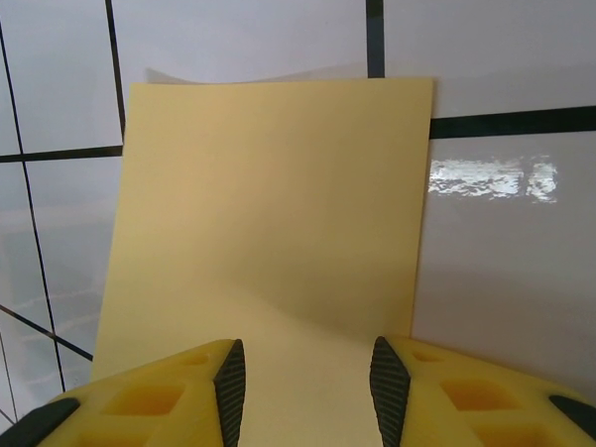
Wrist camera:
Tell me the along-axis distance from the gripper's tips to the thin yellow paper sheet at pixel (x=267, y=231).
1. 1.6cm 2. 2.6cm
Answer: 2. 2.6cm
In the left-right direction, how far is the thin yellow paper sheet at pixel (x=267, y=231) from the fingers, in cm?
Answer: Left by 1.2cm
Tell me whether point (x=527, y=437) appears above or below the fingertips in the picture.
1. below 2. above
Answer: 1. below
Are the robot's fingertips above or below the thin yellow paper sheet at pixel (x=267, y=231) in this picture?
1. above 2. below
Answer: 2. below
